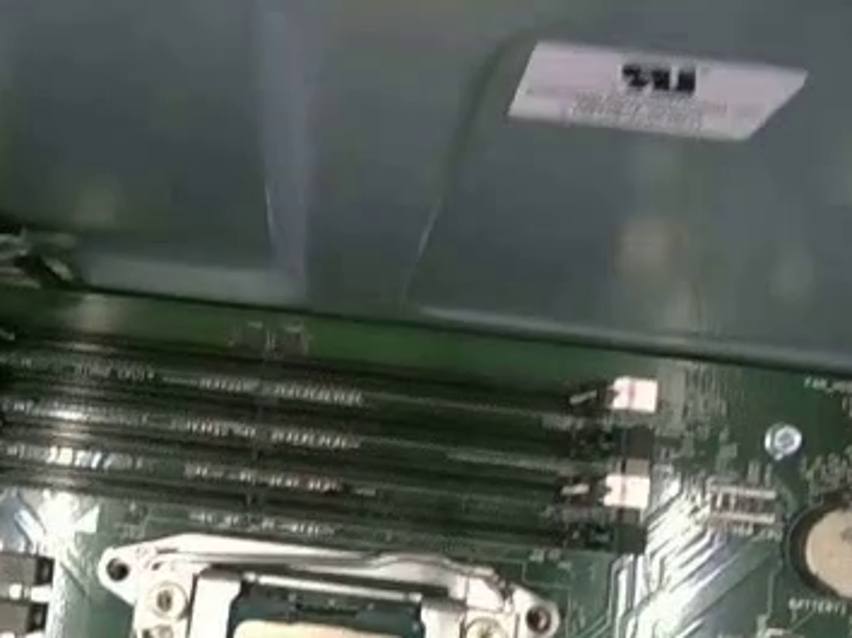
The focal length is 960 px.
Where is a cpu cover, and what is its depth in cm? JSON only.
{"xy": [328, 574], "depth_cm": 21.1}
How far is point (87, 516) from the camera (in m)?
0.216
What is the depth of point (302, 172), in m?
0.149
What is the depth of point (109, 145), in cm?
15.2
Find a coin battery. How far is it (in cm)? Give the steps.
Location: (848, 550)
Edge pixels: (845, 509), (845, 600)
Apparent span = 600 - 509 = 91 px
Real span ~ 2.0 cm
Distance = focal length * real span / apparent span = 960 * 2.0 / 91 = 21.1 cm
